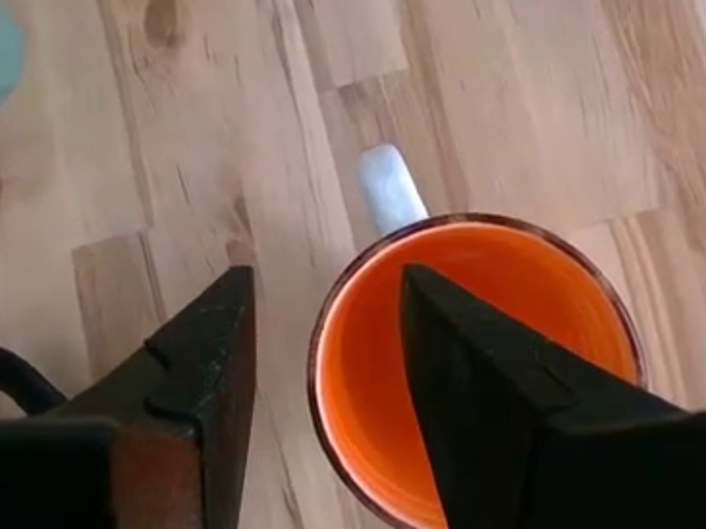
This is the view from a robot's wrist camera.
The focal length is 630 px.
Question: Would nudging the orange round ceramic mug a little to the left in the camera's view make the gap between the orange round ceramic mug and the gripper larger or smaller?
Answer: Smaller.

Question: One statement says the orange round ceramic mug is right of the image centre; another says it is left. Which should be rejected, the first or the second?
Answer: The second.

